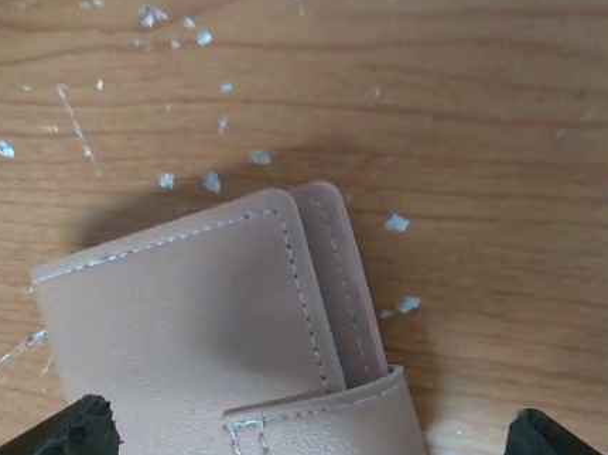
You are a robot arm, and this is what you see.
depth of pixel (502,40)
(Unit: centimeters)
11.0 centimeters
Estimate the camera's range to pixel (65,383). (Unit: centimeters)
12.8 centimeters
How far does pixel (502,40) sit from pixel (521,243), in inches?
1.6 inches
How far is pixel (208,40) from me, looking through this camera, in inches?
5.1 inches
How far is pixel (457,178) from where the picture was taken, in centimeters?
11.5 centimeters
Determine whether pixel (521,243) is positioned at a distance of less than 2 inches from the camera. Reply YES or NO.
NO
